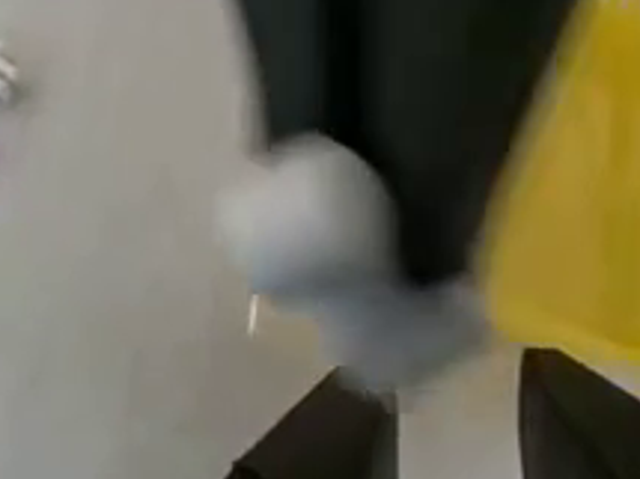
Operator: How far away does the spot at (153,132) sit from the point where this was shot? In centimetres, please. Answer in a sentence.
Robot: That's 31.7 centimeters.
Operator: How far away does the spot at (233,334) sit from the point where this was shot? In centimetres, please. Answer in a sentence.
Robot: That's 28.9 centimeters.
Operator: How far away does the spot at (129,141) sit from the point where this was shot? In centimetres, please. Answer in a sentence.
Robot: That's 31.6 centimeters.
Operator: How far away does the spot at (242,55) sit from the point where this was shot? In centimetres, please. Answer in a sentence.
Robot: That's 32.7 centimeters.
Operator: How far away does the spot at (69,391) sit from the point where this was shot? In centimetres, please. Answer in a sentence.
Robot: That's 28.4 centimeters.
